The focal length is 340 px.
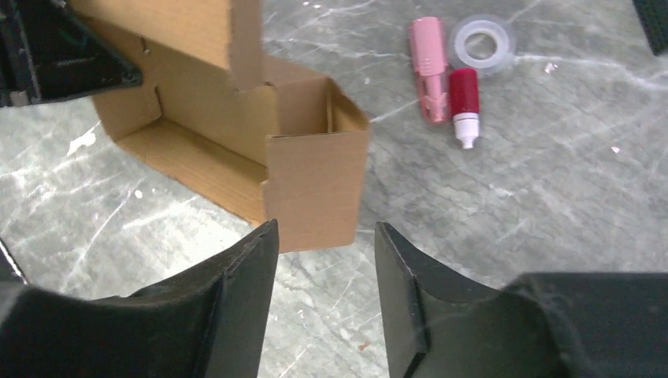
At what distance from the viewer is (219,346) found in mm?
70

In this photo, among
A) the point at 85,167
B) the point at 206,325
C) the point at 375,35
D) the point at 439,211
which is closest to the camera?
the point at 206,325

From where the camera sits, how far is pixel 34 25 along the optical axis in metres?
0.205

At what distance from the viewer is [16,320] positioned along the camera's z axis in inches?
1.24

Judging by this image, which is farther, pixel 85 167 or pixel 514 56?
pixel 85 167

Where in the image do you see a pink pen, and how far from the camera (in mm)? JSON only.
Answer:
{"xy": [429, 68], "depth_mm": 262}

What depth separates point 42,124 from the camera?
0.334m

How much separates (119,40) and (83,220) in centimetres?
17.0

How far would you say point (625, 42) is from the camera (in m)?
0.254

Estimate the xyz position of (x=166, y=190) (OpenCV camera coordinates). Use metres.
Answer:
(-0.154, 0.003, 0.302)

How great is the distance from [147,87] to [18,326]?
300 mm

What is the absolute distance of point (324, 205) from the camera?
182mm

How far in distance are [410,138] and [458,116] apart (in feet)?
0.130

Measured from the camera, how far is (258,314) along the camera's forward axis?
0.103 metres

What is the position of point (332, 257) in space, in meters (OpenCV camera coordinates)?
(-0.006, 0.056, 0.270)

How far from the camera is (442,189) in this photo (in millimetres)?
263

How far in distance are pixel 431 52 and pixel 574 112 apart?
0.381 ft

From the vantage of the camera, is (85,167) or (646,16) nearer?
(646,16)

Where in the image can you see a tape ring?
(481,43)

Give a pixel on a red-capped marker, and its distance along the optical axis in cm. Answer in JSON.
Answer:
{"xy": [463, 95], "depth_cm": 25.2}
